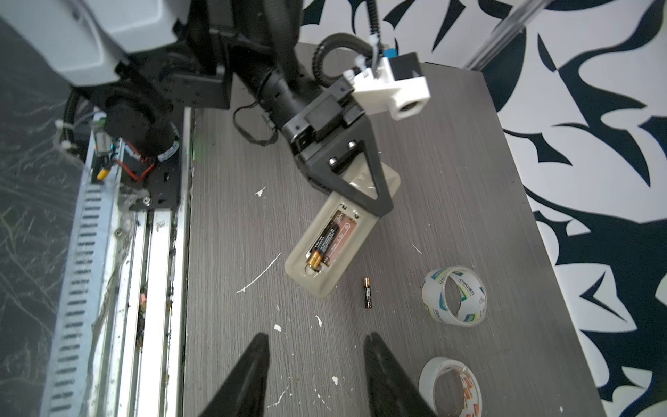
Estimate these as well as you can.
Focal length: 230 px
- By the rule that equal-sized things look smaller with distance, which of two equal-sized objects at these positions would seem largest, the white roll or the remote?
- the remote
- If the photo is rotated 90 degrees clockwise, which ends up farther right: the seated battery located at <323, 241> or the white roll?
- the seated battery
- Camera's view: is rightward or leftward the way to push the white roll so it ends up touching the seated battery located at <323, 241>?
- leftward
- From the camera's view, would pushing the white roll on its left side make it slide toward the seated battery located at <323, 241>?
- no
